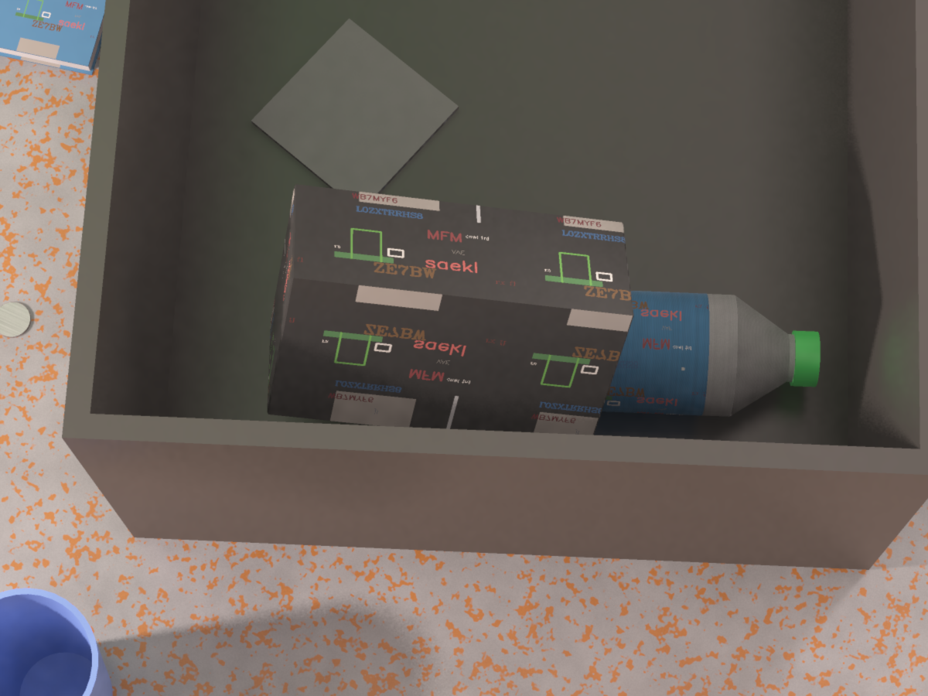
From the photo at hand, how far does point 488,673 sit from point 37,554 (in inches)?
10.00

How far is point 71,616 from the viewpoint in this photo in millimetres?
1134

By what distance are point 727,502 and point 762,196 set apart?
0.848ft

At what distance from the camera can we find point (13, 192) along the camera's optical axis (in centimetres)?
130.6

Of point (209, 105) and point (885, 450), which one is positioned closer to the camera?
point (885, 450)

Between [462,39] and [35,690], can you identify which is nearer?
[35,690]

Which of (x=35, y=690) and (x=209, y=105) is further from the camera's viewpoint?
(x=209, y=105)

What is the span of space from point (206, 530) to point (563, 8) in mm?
372

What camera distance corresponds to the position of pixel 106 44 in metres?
1.09

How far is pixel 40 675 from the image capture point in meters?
1.22

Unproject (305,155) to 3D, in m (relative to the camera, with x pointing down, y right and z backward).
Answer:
(-0.110, -0.091, -1.303)

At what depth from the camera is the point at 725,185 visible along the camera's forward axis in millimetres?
1299

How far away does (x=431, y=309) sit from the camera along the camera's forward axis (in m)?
1.08

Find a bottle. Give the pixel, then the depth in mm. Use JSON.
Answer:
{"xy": [705, 356], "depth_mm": 1203}

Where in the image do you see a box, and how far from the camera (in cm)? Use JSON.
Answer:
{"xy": [445, 315], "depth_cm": 108.8}

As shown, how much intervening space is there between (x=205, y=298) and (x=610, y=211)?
23.4 cm

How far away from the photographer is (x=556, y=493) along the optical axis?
43.24 inches

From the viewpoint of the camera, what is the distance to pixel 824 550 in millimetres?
1195

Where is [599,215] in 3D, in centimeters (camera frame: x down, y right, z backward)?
(-7.5, 7.7, -129.5)
